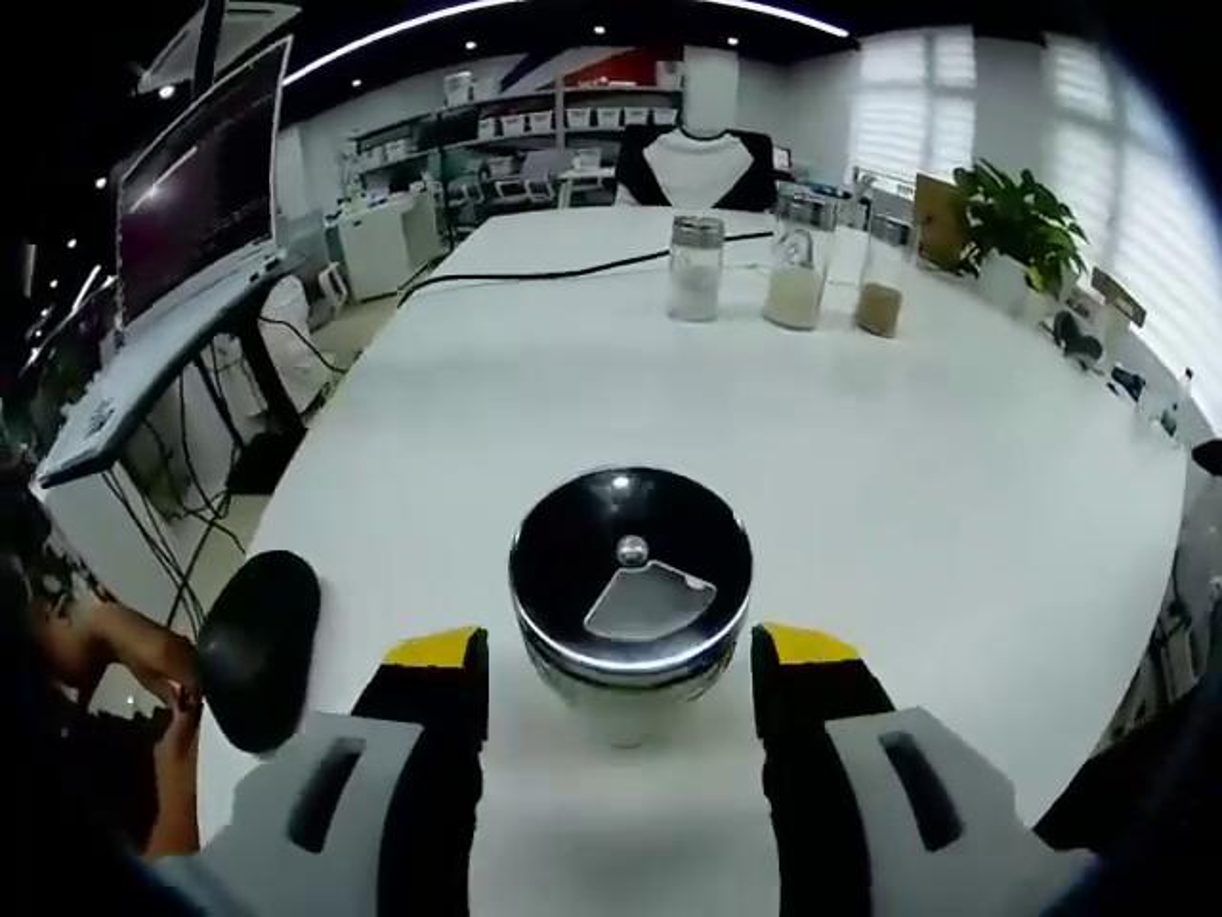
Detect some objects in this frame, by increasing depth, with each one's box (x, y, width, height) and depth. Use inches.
- clear glass jar: [764, 189, 72, 142]; 10.5 in
- clear glass jar: [666, 216, 60, 105]; 11.3 in
- clear glass jar: [855, 214, 60, 124]; 11.3 in
- black office chair: [615, 128, 162, 84]; 35.8 in
- white cabinet: [336, 195, 103, 105]; 94.2 in
- white storage bin: [500, 115, 25, 23]; 130.6 in
- white storage bin: [527, 111, 27, 23]; 131.2 in
- white storage bin: [596, 107, 25, 21]; 131.6 in
- white storage bin: [622, 107, 29, 19]; 131.6 in

